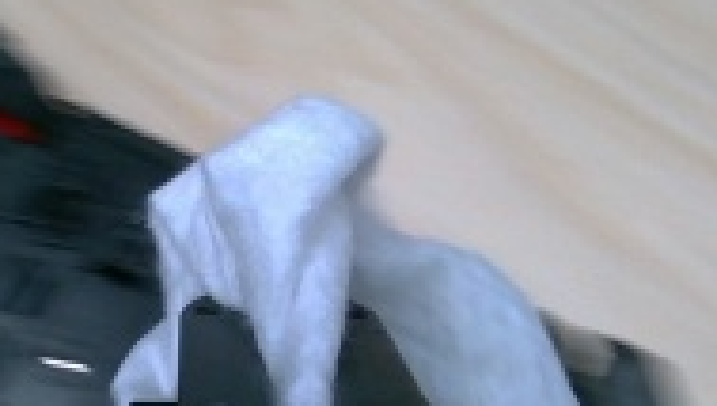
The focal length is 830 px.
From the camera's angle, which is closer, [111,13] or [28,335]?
[28,335]

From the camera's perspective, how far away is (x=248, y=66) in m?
0.206

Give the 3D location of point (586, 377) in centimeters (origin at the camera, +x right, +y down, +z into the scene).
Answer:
(2.8, 2.2, 10.8)

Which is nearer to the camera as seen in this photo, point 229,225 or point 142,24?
point 229,225

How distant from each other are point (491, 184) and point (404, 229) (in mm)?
22

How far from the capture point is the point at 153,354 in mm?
94

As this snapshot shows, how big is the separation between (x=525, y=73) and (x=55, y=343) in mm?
133

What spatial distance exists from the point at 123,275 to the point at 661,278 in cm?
10.5

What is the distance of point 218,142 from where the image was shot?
7.46 inches

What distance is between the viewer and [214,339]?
86mm

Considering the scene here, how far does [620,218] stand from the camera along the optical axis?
0.580ft

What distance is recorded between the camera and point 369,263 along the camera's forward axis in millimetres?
111

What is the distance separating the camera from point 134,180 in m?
0.132

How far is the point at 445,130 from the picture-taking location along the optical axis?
192 millimetres

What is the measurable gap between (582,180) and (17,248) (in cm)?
11.6

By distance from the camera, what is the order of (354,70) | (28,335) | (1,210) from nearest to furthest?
1. (28,335)
2. (1,210)
3. (354,70)

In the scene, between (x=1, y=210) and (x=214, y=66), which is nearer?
(x=1, y=210)

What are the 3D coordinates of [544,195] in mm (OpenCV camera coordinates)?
(37, -1, 180)

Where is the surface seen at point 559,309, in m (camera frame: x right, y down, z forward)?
(0.036, 0.020, 0.163)

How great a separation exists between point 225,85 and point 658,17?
4.03 inches

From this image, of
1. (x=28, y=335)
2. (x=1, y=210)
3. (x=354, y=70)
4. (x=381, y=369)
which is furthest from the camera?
(x=354, y=70)

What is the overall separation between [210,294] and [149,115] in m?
0.109

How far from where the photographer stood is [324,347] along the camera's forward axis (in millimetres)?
89
